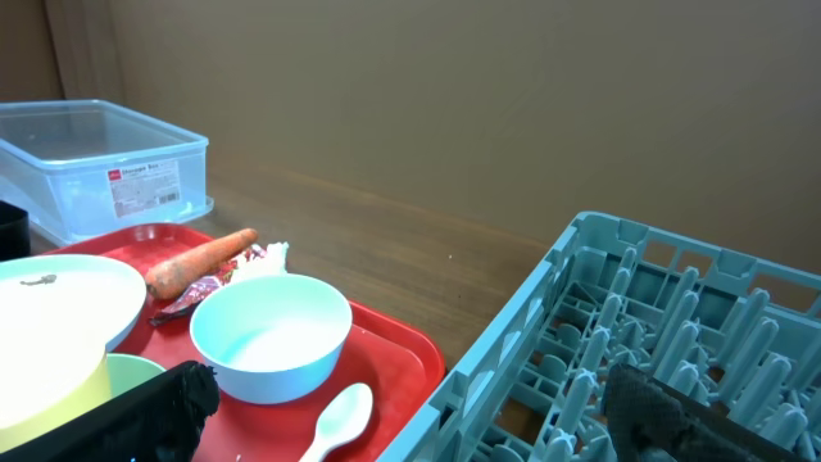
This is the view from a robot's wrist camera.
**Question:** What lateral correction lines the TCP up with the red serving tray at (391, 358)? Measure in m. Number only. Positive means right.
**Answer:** -0.014

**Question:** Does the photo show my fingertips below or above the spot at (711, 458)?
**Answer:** above

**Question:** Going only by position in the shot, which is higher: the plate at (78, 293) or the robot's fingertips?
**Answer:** the plate at (78, 293)

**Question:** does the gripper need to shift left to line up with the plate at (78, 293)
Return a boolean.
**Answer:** true

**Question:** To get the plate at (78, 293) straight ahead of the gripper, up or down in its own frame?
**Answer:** down

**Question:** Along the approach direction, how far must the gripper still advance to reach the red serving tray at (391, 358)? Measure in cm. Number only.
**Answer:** 20.8

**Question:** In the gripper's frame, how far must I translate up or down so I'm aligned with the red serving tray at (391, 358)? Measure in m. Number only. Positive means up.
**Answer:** -0.179

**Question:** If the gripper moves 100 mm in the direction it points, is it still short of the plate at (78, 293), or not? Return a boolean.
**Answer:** true

